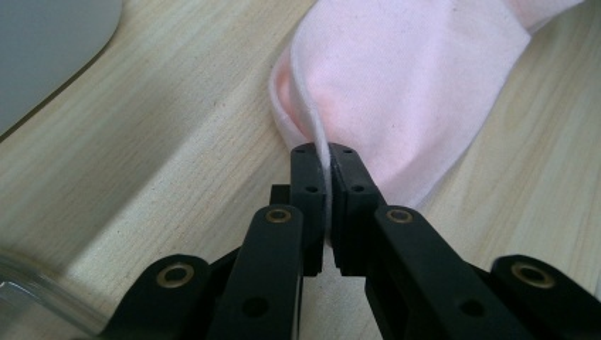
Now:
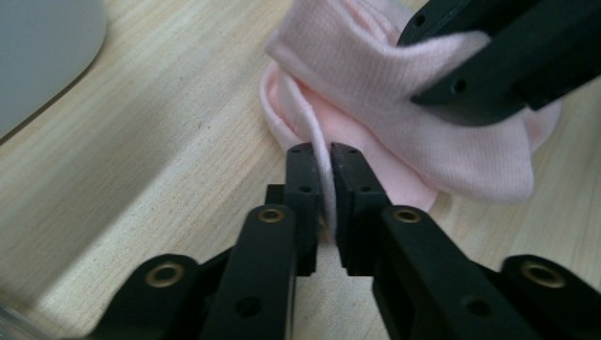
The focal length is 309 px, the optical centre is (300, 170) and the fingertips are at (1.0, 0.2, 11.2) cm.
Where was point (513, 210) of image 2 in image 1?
[521, 185]
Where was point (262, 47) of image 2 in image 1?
[274, 27]
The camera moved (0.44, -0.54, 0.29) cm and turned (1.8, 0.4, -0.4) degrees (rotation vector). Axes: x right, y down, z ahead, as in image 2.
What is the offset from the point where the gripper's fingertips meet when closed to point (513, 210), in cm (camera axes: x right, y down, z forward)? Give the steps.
Same point in image 1: (521, 185)
Lens distortion: small
With the camera's turn undone = (521, 185) rotated by (-1.8, -0.4, 0.4) degrees = (518, 196)
Shift in y = 196 - 210 = -14 px
Pixels from centre = 196 - 170 = 26 px
Depth = (focal length * move down - pixels from centre * move ahead) / shift = (309 * (-0.54) - 26 * 0.29) / (-14) = (-166.86 - 7.54) / (-14) = -174.4 / (-14) = 12.5 cm
Right of the camera = (x - centre x) * depth / focal length = (513 - 300) * 12.5 / 309 = 8.6 cm
Down from the camera = (y - centre y) * depth / focal length = (210 - 170) * 12.5 / 309 = 1.6 cm
Offset = (right, down, depth) - fingertips = (8.6, 1.6, 12.5) - (1.0, 0.2, 11.2) = (7.6, 1.4, 1.3) cm
Is that point where the fingertips would close? no
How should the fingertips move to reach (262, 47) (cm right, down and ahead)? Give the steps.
Same point in image 1: (274, 27)
Lens distortion: small
With the camera's turn undone = (274, 27) rotated by (-1.8, -0.4, 0.4) degrees = (273, 38)
Shift in x = 273 - 262 = 11 px
Pixels from centre = 273 - 300 = -27 px
Depth = (focal length * move right - pixels from centre * move ahead) / shift = (309 * 0.44 - (-27) * 0.29) / 11 = (135.96 - (-7.83)) / 11 = 143.79 / 11 = 13.1 cm
Right of the camera = (x - centre x) * depth / focal length = (262 - 300) * 13.1 / 309 = -1.6 cm
Down from the camera = (y - centre y) * depth / focal length = (47 - 170) * 13.1 / 309 = -5.2 cm
Offset = (right, down, depth) - fingertips = (-1.6, -5.2, 13.1) - (1.0, 0.2, 11.2) = (-2.6, -5.4, 1.9) cm
Is that point where the fingertips would close? no
